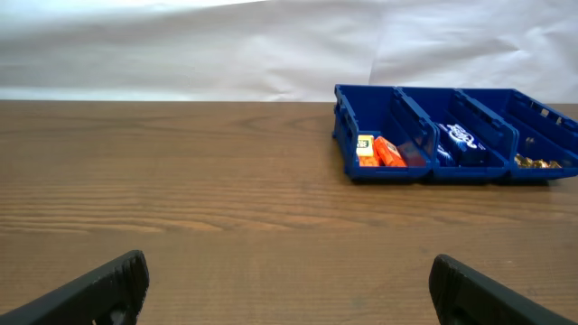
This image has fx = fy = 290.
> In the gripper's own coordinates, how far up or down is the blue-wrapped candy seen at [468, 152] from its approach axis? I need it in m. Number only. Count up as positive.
-0.082
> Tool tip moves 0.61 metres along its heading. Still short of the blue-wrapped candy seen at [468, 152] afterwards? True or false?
false
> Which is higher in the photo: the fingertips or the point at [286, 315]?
the fingertips
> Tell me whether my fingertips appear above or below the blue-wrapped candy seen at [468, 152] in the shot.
below
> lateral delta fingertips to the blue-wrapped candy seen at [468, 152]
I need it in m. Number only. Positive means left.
-0.223
